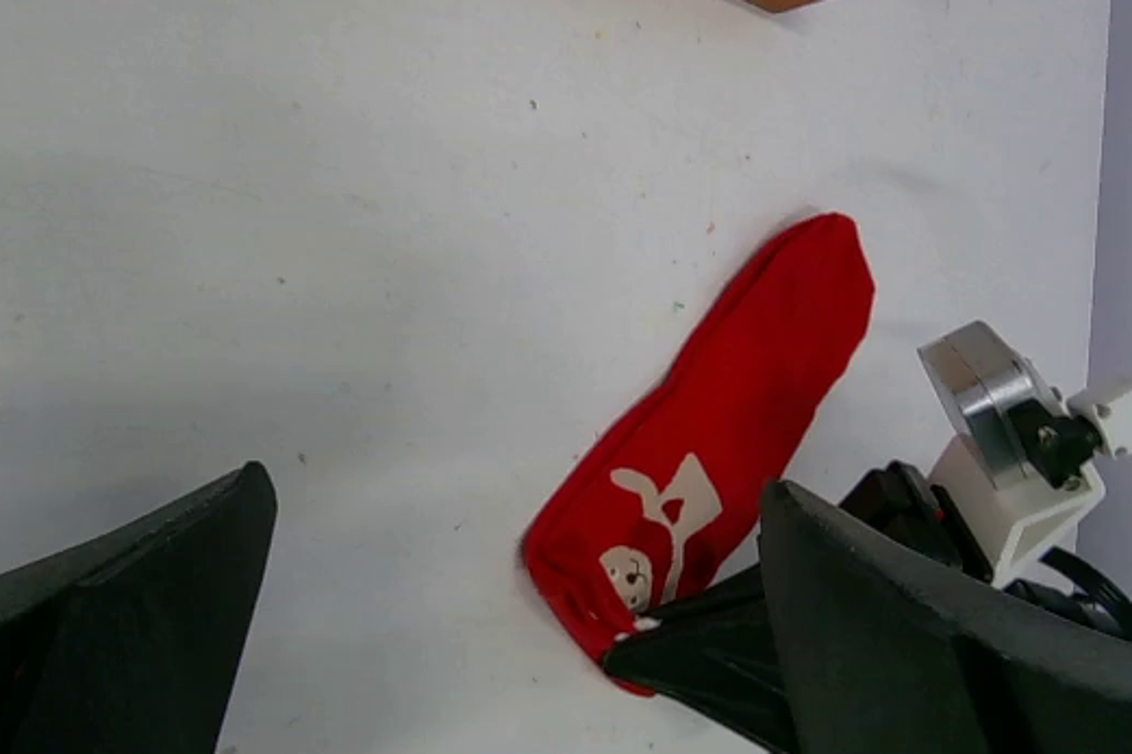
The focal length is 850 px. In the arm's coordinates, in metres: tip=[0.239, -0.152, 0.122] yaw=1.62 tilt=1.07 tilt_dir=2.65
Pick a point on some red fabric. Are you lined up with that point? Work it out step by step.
Red fabric: pixel (750, 377)
Going straight down, the gripper lands at: (248, 444)
Error right in the picture ≈ 0.214 m
Error up in the picture ≈ 0.018 m
Picture right, in the arm's axes = (cos(yaw), sin(yaw)) = (cos(1.62), sin(1.62)) = (-0.049, 0.999)
Picture up, in the arm's axes = (-sin(yaw), cos(yaw)) = (-0.999, -0.049)
Move = error right × picture right + error up × picture up = 0.214 × (-0.049, 0.999) + 0.018 × (-0.999, -0.049) = (-0.028, 0.213) m
Target = tip + move = (0.239, -0.152) + (-0.028, 0.213) = (0.211, 0.061) m
Length of the move = √((-0.028)² + 0.213²) = 0.215 m
Lined up (within 0.02 m)? 0.215 ≥ 0.02, so no
